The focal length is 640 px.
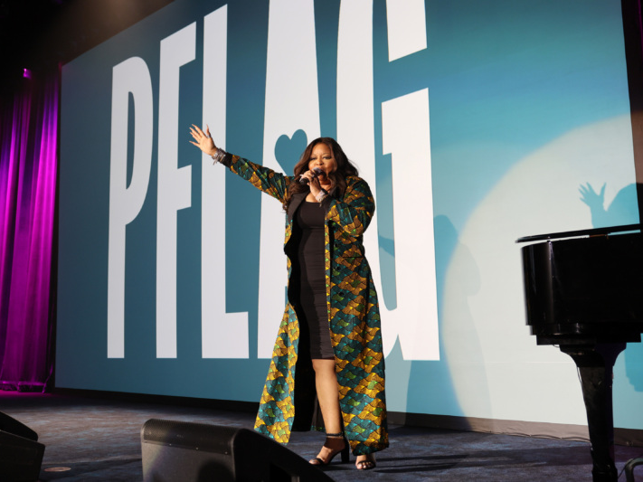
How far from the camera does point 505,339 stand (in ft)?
10.7

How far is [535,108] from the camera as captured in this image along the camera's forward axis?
10.7 ft

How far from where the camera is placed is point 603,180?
9.81ft

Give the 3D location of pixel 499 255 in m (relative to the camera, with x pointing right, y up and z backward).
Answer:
(0.91, -0.07, -3.30)

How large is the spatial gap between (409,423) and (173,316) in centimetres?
226

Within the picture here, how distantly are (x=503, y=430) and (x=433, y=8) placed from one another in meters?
2.33

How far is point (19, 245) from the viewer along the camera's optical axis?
7.00 meters

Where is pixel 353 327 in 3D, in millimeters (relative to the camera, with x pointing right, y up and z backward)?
(109, -301, -2233)

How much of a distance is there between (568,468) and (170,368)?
11.3 feet

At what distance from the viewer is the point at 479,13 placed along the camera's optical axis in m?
3.51

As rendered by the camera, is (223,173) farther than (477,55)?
Yes

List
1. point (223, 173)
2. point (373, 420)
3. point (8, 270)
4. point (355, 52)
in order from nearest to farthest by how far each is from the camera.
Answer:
point (373, 420), point (355, 52), point (223, 173), point (8, 270)

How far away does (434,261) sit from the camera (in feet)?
11.6

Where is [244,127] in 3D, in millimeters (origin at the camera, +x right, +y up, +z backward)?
(-562, 825, -4693)

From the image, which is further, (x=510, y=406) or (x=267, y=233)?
(x=267, y=233)

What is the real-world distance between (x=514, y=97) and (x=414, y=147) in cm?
61

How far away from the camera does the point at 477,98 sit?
11.4ft

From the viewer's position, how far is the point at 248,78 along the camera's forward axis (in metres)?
4.69

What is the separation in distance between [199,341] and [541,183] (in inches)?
110

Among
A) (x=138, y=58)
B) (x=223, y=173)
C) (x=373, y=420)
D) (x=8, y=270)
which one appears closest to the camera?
(x=373, y=420)

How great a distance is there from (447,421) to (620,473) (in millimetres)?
1375

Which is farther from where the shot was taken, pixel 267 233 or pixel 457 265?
pixel 267 233

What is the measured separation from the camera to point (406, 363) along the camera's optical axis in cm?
360
